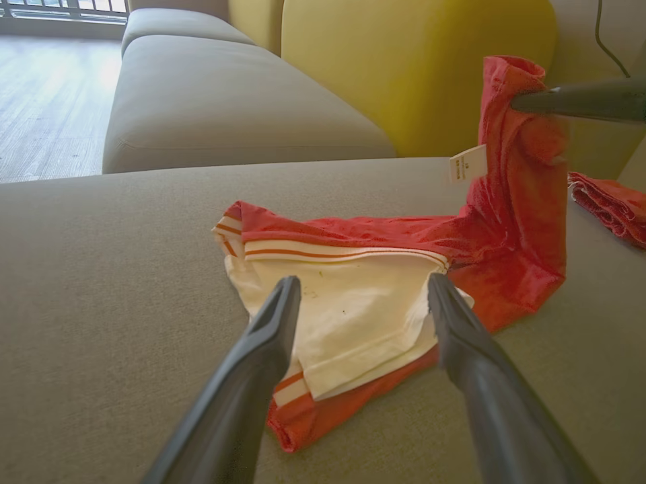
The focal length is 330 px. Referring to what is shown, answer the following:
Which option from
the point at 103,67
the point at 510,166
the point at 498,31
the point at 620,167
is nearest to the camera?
the point at 510,166

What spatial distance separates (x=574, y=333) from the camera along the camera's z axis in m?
0.26

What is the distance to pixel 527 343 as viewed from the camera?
24.2 centimetres

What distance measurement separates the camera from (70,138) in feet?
4.43

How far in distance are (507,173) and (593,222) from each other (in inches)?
11.42

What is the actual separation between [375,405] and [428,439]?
3.7cm

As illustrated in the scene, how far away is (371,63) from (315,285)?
79.6 cm

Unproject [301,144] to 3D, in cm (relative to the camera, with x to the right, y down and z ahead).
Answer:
(-4.0, -18.7, 64.3)

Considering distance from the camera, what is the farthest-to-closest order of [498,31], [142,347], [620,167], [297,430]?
[620,167] > [498,31] > [142,347] > [297,430]

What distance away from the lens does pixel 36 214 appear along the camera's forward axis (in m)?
0.31

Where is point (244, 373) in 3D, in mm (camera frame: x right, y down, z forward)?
(-17, 28, 71)

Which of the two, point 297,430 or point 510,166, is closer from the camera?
point 297,430

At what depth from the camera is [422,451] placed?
0.586 ft

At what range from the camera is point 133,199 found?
34.4 cm

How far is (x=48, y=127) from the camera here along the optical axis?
1.41 meters

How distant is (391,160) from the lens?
0.51m

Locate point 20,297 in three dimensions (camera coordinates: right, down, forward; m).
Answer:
(-0.201, 0.037, 0.232)

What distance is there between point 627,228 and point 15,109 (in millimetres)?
2136

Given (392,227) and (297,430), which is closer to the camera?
(297,430)

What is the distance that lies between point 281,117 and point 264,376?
0.66m

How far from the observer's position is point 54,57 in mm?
2312

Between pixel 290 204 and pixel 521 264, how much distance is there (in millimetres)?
233

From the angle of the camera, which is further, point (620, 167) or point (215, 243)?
point (620, 167)
